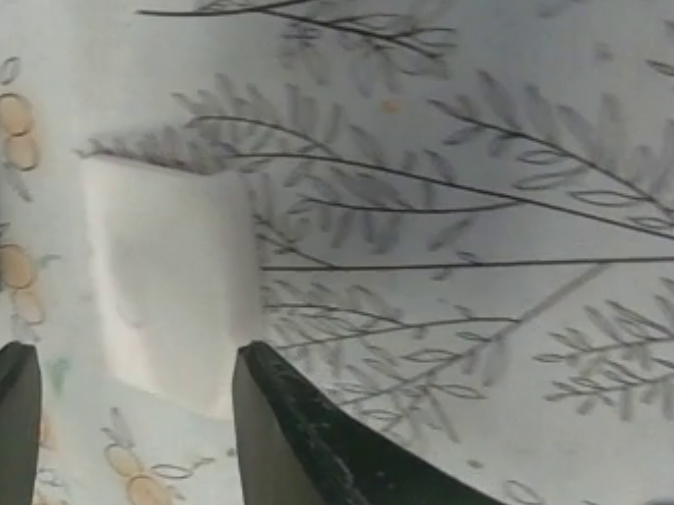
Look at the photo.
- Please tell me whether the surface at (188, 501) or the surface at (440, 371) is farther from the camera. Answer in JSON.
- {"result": "surface at (188, 501)"}
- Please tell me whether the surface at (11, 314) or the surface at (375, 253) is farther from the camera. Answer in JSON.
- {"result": "surface at (11, 314)"}
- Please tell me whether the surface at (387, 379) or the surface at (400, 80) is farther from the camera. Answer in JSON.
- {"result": "surface at (387, 379)"}
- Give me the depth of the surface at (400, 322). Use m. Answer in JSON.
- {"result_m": 0.150}
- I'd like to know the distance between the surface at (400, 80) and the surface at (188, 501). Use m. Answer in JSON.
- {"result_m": 0.108}
